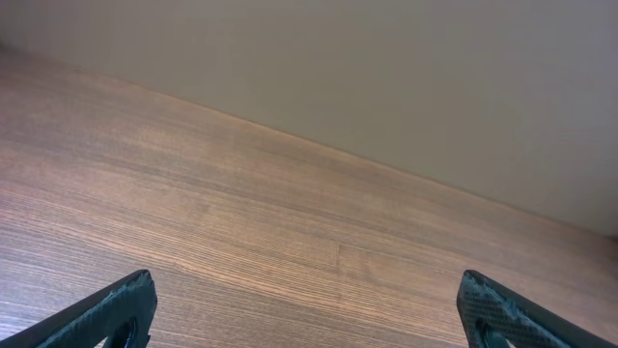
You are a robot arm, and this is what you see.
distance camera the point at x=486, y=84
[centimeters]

53.2 cm

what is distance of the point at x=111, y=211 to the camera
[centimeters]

31.4 cm

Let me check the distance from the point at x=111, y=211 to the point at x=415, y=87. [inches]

19.1 in

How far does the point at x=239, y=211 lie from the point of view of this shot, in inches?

14.9 in

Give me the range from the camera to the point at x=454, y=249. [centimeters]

46.1 cm

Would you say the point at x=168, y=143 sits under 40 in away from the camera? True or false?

True

